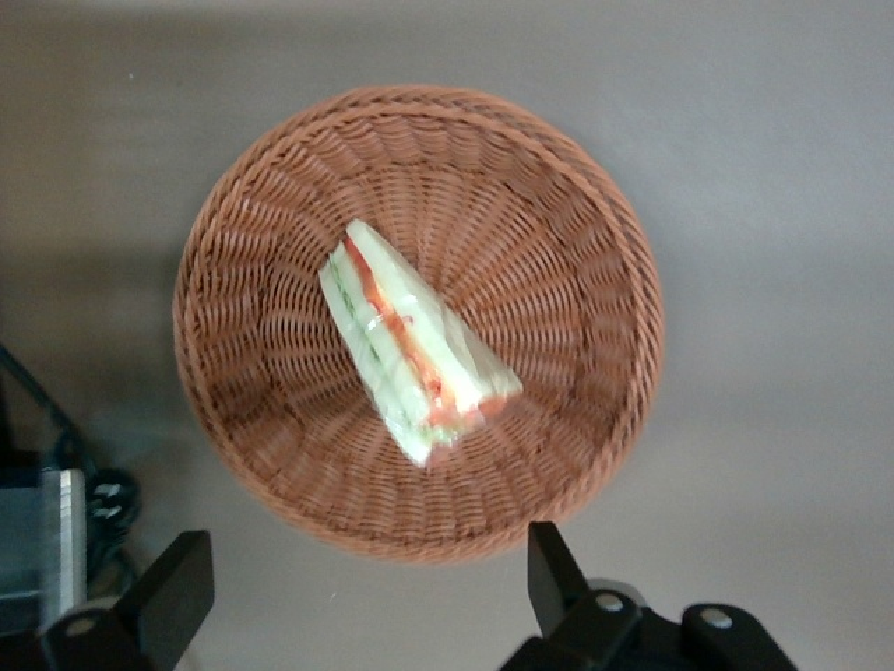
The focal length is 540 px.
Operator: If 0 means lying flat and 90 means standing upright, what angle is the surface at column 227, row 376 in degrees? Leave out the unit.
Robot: 58
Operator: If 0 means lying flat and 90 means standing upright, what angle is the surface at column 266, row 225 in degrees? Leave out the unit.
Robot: 62
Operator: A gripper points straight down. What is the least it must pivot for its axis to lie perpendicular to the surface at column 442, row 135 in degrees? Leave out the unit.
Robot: 61
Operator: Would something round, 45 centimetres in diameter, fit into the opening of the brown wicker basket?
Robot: No.
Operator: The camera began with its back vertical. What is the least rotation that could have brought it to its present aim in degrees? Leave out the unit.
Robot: 77
